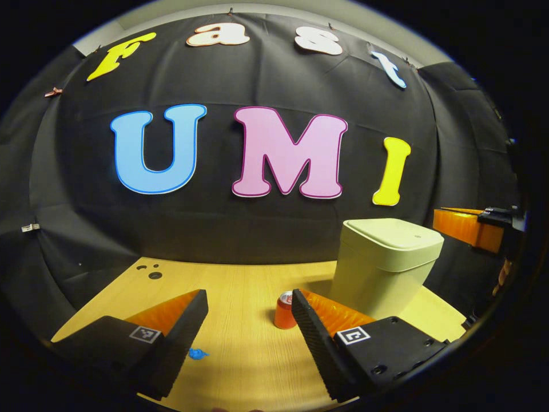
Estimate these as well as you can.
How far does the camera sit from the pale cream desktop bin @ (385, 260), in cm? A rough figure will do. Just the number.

25

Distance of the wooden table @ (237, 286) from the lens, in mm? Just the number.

530

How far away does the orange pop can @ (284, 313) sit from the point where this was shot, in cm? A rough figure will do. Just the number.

34

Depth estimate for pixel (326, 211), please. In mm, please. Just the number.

597

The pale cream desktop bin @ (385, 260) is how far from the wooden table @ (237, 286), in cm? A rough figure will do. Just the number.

46

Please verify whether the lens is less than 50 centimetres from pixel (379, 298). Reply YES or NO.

YES.

